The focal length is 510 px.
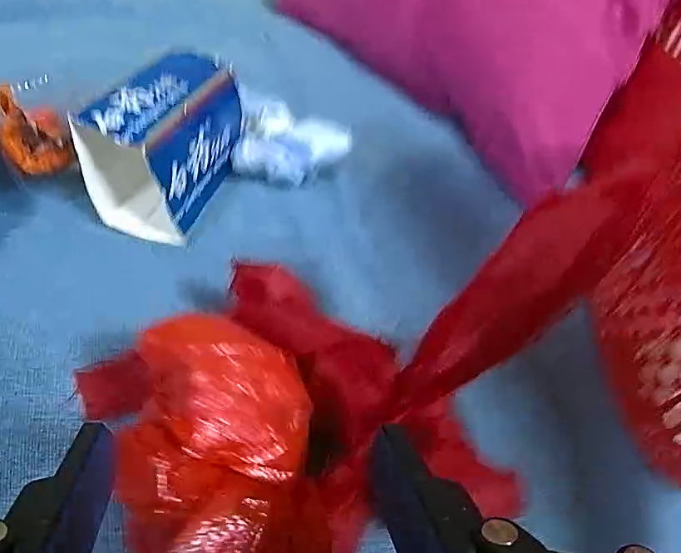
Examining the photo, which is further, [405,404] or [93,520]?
[405,404]

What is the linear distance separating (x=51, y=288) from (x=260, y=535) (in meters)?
0.142

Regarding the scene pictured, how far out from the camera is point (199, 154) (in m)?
0.224

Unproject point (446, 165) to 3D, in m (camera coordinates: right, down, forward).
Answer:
(0.078, -0.080, 0.358)

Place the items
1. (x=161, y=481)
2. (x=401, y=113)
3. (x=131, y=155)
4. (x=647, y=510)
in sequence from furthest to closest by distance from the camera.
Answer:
1. (x=401, y=113)
2. (x=647, y=510)
3. (x=131, y=155)
4. (x=161, y=481)

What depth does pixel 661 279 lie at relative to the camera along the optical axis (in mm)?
232

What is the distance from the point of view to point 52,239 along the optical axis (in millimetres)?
205

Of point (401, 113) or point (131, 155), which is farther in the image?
point (401, 113)

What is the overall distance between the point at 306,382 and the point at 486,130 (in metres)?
0.285

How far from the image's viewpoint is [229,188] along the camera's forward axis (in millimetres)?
259

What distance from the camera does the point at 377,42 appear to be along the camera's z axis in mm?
411

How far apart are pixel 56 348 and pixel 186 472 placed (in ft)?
0.305

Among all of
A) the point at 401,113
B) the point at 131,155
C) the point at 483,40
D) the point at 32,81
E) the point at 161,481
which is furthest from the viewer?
the point at 401,113

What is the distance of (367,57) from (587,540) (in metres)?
0.403

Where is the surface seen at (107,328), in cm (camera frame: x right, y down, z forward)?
(-9.1, 2.0, 18.5)

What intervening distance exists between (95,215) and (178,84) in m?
0.075

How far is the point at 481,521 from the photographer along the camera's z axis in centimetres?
8.1

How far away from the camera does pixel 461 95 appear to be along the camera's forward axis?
0.370 meters

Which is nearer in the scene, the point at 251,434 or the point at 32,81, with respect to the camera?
the point at 251,434

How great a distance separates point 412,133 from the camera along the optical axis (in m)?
0.371

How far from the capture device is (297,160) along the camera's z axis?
257 millimetres

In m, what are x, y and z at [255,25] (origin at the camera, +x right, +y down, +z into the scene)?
(-0.070, -0.238, 0.436)

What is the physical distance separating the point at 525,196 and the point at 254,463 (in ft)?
1.039
